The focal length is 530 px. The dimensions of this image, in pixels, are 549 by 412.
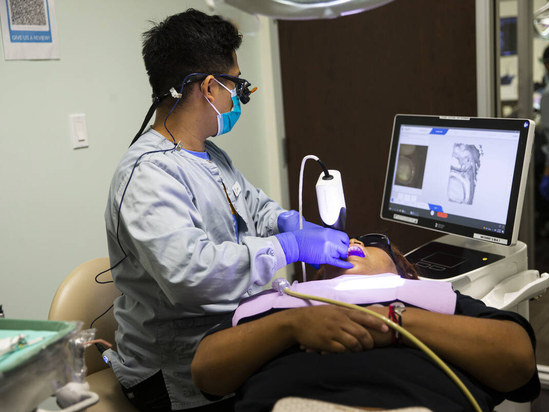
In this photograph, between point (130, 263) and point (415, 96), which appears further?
point (415, 96)

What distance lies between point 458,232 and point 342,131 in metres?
1.25

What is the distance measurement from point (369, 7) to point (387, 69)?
1.35 m

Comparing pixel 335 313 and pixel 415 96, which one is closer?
pixel 335 313

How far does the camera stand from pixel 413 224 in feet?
6.03

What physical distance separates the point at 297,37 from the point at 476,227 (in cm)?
165

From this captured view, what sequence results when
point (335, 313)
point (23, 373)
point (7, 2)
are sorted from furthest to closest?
point (7, 2), point (335, 313), point (23, 373)

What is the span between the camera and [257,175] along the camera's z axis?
3.03 metres

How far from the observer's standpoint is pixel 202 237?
1.29 meters

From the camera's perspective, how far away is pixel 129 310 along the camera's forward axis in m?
1.46

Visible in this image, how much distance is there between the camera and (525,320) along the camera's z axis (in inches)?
44.1

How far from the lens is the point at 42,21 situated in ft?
6.42

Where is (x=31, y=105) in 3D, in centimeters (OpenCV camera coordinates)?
(-89, -37, 195)

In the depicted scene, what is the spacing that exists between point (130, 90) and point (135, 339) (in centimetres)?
125

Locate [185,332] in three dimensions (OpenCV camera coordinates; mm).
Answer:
(-238, 339, 1431)

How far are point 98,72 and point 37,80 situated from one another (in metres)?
0.27

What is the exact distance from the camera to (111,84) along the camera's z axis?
7.34ft

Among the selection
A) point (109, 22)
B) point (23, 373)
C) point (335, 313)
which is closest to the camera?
point (23, 373)

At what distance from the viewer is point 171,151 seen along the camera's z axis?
147cm

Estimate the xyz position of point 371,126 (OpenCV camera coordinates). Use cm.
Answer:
(50, -41, 273)

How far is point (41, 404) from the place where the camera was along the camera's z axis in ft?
3.22

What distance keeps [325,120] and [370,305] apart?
6.04 ft

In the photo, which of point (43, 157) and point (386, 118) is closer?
point (43, 157)
